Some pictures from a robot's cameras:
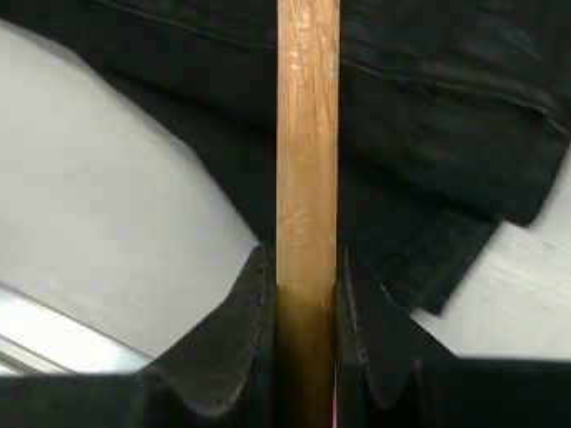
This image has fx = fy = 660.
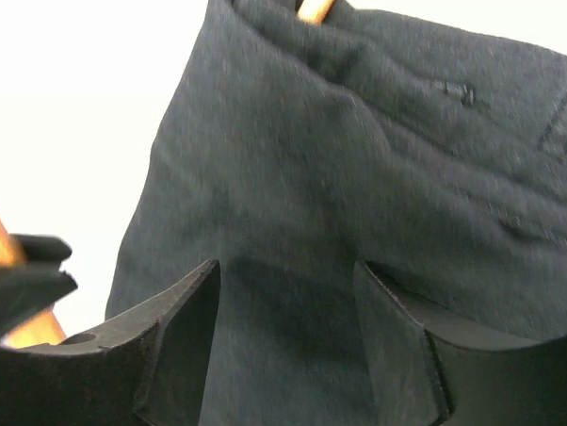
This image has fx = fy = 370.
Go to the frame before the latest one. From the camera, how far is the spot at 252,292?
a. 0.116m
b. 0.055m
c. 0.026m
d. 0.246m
a. 0.116m
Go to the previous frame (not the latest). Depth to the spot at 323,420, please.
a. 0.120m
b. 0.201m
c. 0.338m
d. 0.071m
a. 0.120m
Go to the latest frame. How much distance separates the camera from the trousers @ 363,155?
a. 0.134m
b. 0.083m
a. 0.134m
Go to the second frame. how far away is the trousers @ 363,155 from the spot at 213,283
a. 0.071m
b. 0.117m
a. 0.071m
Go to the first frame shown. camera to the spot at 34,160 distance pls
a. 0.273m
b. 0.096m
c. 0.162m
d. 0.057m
a. 0.273m
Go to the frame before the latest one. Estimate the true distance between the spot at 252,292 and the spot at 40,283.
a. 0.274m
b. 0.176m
b. 0.176m
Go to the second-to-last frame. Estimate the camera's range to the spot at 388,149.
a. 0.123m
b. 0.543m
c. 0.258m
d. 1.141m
c. 0.258m
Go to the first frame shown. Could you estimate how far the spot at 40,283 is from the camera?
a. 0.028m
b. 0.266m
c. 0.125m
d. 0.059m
b. 0.266m
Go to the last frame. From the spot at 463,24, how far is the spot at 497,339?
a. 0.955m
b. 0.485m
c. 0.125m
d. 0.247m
c. 0.125m
